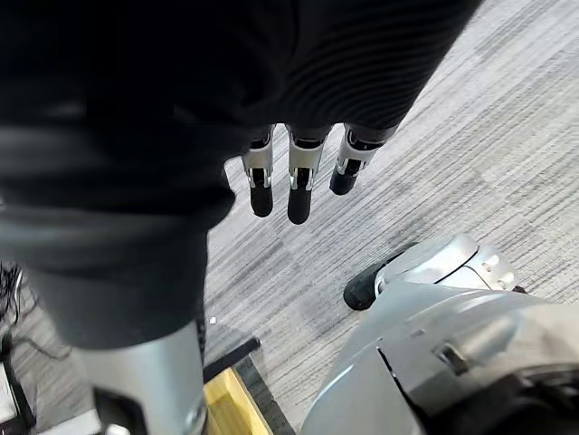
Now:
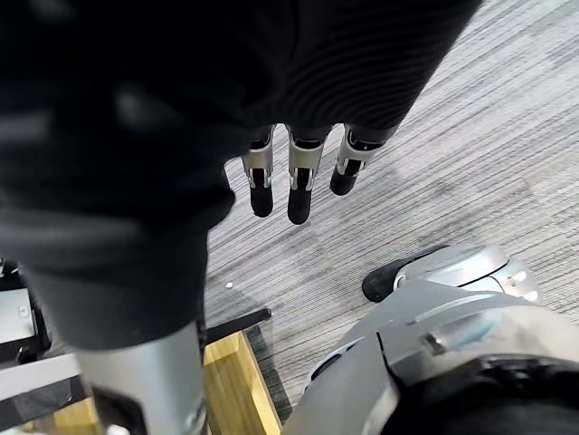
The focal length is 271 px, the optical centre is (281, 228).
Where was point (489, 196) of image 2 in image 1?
[445, 189]
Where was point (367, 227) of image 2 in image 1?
[338, 237]
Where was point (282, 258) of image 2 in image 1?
[262, 283]
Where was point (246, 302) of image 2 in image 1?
[232, 335]
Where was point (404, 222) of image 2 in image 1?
[372, 226]
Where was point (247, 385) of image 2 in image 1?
[245, 424]
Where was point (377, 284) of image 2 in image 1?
[357, 292]
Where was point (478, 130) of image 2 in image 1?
[422, 129]
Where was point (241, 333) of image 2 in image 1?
[231, 370]
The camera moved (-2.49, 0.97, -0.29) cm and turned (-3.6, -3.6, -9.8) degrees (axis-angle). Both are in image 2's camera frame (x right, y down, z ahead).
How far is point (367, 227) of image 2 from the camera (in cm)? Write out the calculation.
Same point in image 1: (338, 237)
Lens distortion: small
With the camera's turn undone = (338, 237) rotated by (3.6, 3.6, 9.8) degrees = (355, 231)
Shift in x = 355 - 367 = -12 px
Pixels from centre = 355 - 281 = 74 px
Depth = (focal length · move right - pixels from centre · move ahead) / shift = (271 · (-2.49) - 74 · (-0.29)) / (-12) = (-674.79 - (-21.46)) / (-12) = -653.33 / (-12) = 54.4 cm
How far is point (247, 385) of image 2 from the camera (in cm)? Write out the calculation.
Same point in image 1: (245, 424)
Lens distortion: small
With the camera's turn undone = (245, 424) rotated by (3.6, 3.6, 9.8) degrees = (234, 391)
Shift in x = 234 - 247 = -13 px
Pixels from centre = 234 - 281 = -47 px
Depth = (focal length · move right - pixels from centre · move ahead) / shift = (271 · (-2.49) - (-47) · (-0.29)) / (-13) = (-674.79 - 13.63) / (-13) = -688.42 / (-13) = 53.0 cm
